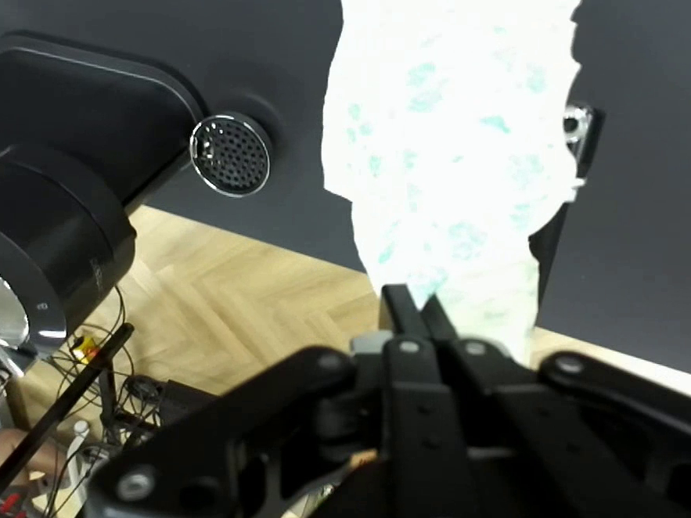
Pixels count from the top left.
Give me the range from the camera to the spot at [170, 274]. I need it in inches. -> Somewhere near 73.5 in.
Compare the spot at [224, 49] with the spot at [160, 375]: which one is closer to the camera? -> Should be the spot at [224, 49].
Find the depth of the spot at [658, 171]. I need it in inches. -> Roughly 20.7 in from the viewpoint.
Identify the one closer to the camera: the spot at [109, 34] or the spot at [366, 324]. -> The spot at [109, 34], by the look of it.
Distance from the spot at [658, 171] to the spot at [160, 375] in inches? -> My estimate is 79.5 in.
